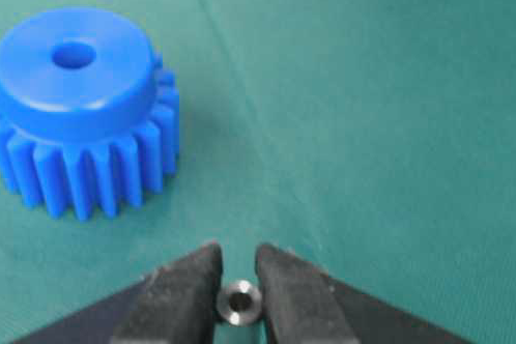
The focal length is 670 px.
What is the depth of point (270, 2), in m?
0.31
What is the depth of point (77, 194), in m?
0.22
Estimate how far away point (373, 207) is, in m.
0.24
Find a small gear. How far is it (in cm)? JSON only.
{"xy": [78, 109], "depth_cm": 19.9}
